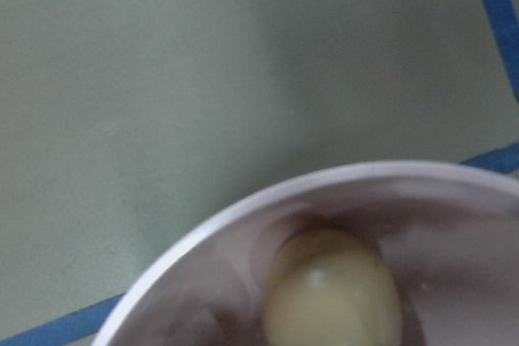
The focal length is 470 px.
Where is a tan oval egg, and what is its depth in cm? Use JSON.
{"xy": [330, 308], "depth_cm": 13.9}
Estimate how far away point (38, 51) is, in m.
0.163
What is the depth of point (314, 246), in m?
0.149
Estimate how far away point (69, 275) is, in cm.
17.0
